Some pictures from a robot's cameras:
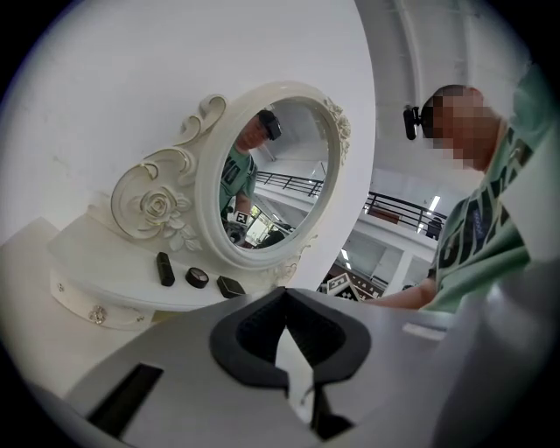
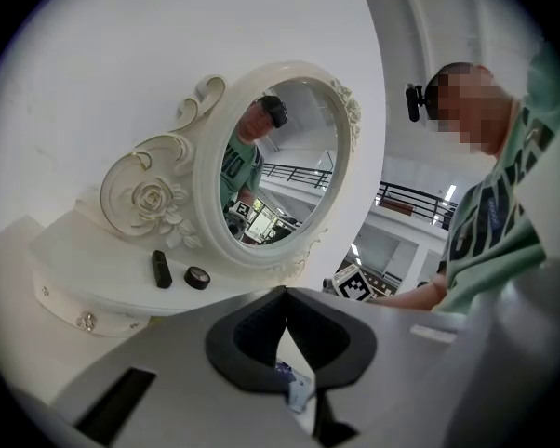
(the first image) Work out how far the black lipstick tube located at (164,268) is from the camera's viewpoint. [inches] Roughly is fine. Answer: Roughly 7 in from the viewpoint.
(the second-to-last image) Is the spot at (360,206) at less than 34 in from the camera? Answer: no
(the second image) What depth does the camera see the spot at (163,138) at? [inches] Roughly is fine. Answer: It's roughly 6 in from the lens.
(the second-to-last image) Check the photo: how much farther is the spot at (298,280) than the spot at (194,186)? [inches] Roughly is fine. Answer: About 19 in further away.
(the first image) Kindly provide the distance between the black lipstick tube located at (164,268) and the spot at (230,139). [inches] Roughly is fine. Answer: Looks like 11 in.
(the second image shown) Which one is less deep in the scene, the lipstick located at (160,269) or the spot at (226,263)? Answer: I'd say the lipstick located at (160,269).
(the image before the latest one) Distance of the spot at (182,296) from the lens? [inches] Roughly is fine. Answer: Approximately 7 in.
